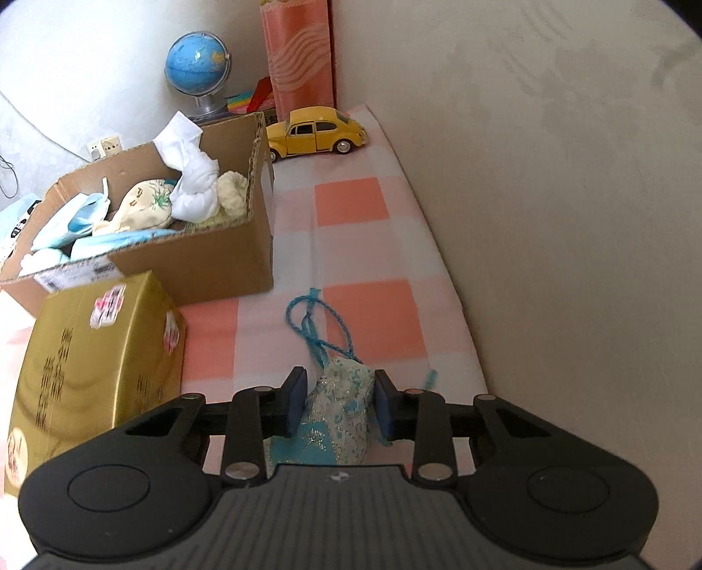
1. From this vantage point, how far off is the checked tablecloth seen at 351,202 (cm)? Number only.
25.3
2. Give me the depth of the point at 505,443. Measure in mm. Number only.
62
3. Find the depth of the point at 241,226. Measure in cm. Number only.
15.6
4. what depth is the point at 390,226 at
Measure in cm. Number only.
23.5
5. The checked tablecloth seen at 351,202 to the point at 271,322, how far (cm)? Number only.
12.0
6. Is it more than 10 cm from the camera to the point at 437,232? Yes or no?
Yes
